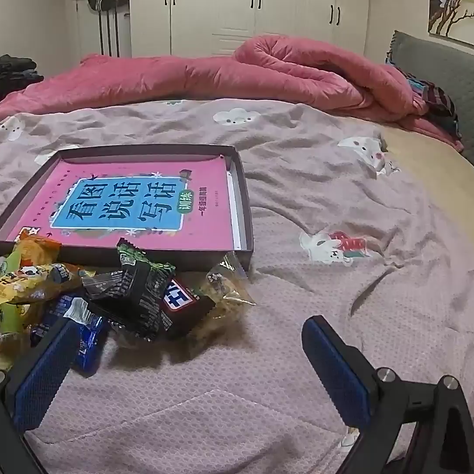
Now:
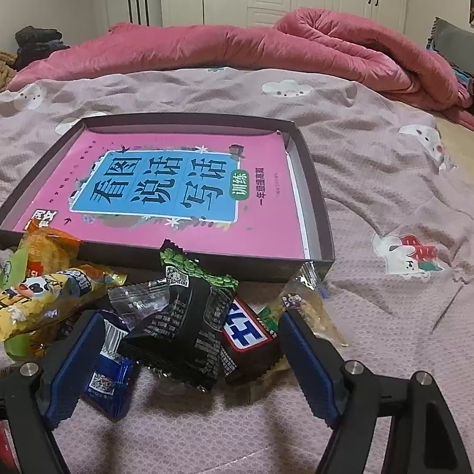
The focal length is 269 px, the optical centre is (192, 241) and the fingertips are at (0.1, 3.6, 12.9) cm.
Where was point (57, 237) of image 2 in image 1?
[43, 241]
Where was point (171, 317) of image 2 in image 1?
[122, 284]
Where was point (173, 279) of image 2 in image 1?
[124, 261]
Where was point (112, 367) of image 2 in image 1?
[84, 332]
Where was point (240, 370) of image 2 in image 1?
[176, 326]
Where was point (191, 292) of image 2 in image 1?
[137, 268]
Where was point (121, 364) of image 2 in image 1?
[91, 329]
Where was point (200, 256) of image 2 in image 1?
[148, 251]
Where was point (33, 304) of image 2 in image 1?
[29, 281]
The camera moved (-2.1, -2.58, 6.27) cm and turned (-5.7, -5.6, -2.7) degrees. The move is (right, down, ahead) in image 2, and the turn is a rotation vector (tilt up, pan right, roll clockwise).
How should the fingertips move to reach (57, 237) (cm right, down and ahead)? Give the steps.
Same point in image 1: (43, 241)
Lens distortion: too large to triangulate
Depth by eye ≈ 17.0 cm
Right of the camera ≈ -9.4 cm
Down from the camera ≈ -0.2 cm
Offset = (right, down, depth) − fingertips = (-9.4, -0.2, 17.0) − (0.1, 3.6, 12.9) = (-9.5, -3.8, 4.1) cm
If I closed now, would that point be between the fingertips? no
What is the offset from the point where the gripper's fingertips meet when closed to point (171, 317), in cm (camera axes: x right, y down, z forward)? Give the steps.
Same point in image 1: (122, 284)
Lens distortion: small
Corrected for the turn = (122, 284) rotated by (5.7, 5.6, 2.7) degrees = (149, 254)
Disparity in y = 254 − 317 = -63 px
Pixels from centre = 254 − 241 = 13 px
Depth = (focal length × move down − pixels from centre × move ahead) / disparity = (269 × (-2.58) − 13 × 6.27) / (-63) = (-694.02 − 81.51) / (-63) = -775.53 / (-63) = 12.3 cm
Right of the camera = (x − centre x) × depth / focal length = (171 − 192) × 12.3 / 269 = -1.0 cm
Down from the camera = (y − centre y) × depth / focal length = (317 − 241) × 12.3 / 269 = 3.5 cm
Offset = (right, down, depth) − fingertips = (-1.0, 3.5, 12.3) − (0.1, 3.6, 12.9) = (-1.1, -0.1, -0.6) cm
If I closed now, would that point be between the fingertips? yes
